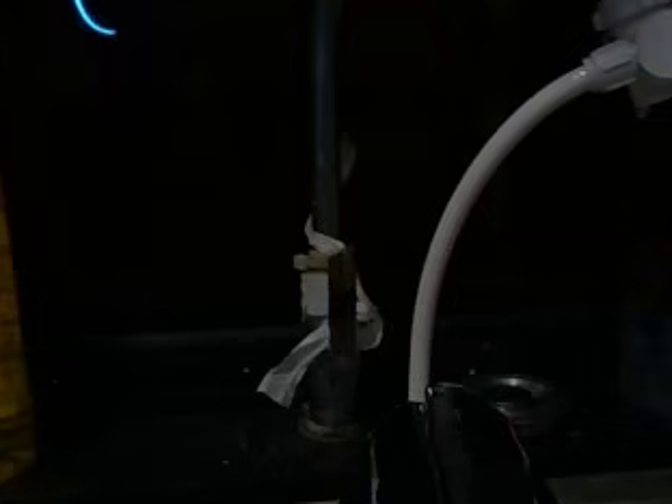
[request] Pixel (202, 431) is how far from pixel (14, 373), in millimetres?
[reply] Straight line: 113 millimeters.
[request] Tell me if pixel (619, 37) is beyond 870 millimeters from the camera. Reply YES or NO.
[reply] NO
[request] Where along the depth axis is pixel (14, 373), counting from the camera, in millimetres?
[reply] That's 470 millimeters.
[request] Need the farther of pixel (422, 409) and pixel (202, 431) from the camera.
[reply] Pixel (202, 431) sits farther back.
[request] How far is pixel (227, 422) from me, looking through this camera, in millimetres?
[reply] Depth: 524 millimeters.
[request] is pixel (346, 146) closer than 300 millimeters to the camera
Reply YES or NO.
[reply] NO
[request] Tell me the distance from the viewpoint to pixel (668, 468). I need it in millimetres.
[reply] Its depth is about 484 millimeters.
